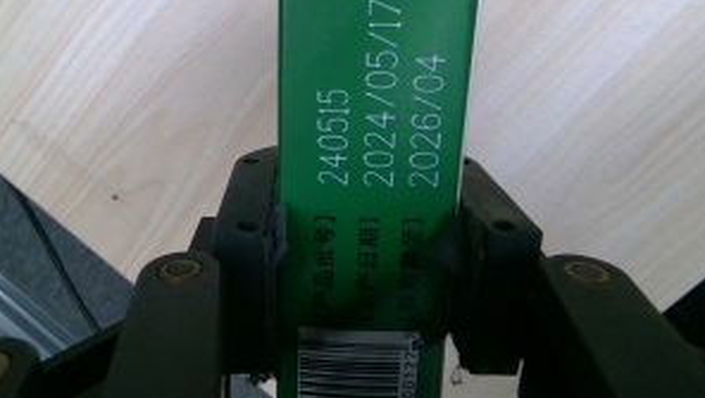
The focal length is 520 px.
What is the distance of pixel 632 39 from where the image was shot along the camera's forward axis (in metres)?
0.241

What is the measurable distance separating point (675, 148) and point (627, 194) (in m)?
0.029

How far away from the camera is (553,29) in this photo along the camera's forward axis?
24.1 cm

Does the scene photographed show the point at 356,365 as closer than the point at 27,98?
Yes

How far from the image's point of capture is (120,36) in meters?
0.245

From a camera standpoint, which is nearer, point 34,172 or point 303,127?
point 303,127

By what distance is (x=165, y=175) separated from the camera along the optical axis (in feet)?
0.871

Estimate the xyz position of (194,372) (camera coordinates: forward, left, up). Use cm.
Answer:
(5.3, 1.6, -1.8)

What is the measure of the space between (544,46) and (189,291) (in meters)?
0.223

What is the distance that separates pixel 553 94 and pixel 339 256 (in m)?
0.197

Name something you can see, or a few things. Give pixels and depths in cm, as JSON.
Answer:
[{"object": "carton", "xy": [382, 103], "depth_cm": 8.1}]

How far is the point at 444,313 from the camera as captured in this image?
91 mm

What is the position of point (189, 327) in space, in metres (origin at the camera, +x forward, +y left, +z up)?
(0.060, 0.019, -0.015)

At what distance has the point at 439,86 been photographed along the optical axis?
0.264 ft

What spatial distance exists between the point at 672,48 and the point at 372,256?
223 mm

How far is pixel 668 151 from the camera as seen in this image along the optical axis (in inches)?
10.06

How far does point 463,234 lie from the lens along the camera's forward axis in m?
0.087
